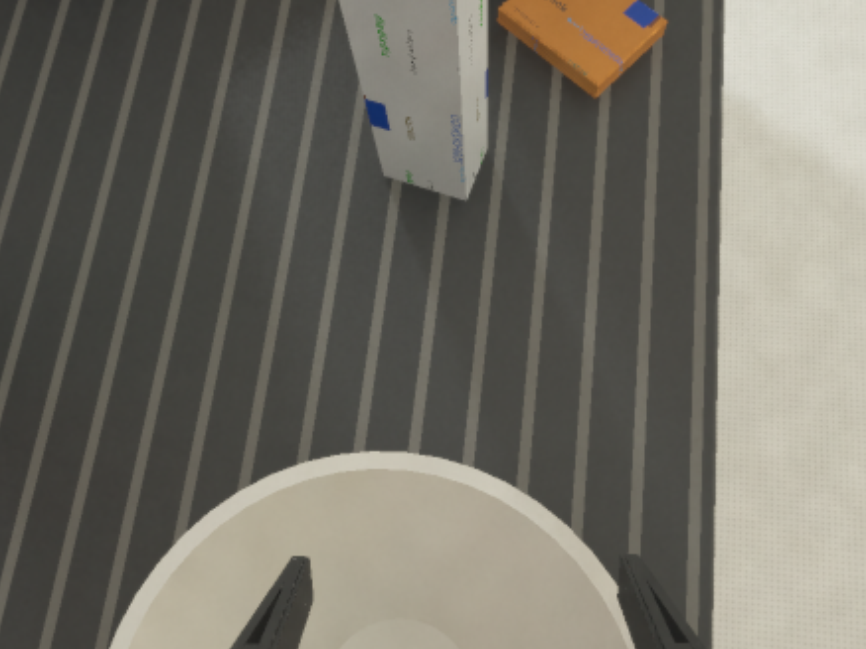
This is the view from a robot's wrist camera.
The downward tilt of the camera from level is 70°.
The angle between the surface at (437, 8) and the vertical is 0°.
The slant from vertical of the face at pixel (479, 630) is 44°.
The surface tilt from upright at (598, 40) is 90°.
